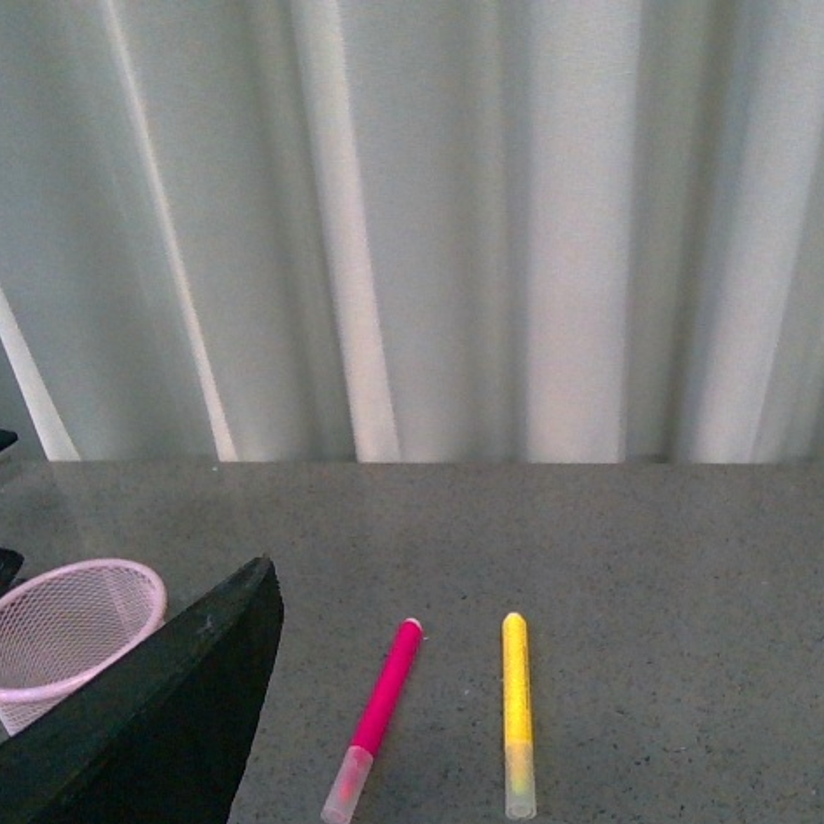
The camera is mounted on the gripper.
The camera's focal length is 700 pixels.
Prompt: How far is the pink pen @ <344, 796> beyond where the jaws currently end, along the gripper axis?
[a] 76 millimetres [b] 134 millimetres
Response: [b] 134 millimetres

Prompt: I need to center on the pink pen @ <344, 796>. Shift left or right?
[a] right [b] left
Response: [b] left

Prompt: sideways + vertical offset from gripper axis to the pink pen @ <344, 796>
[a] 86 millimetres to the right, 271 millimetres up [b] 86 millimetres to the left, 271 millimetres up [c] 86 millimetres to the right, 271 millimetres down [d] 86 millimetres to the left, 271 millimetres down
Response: [d] 86 millimetres to the left, 271 millimetres down

